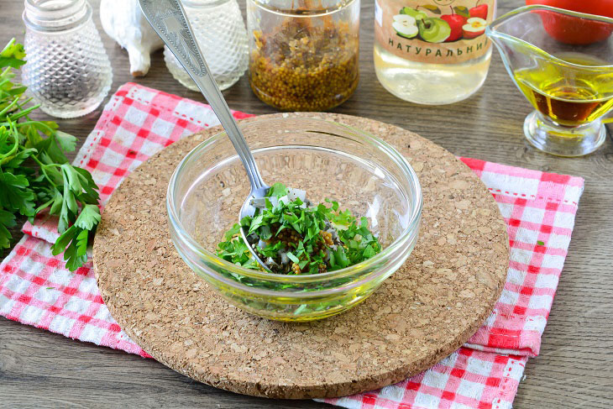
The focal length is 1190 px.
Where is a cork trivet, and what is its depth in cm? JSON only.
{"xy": [322, 345], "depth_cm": 53.8}
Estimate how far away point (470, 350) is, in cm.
54.9
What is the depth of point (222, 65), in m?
0.700
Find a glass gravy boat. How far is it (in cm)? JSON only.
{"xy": [559, 75], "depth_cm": 63.0}
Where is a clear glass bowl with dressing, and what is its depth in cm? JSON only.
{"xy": [322, 180], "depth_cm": 61.8}
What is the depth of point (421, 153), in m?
0.642
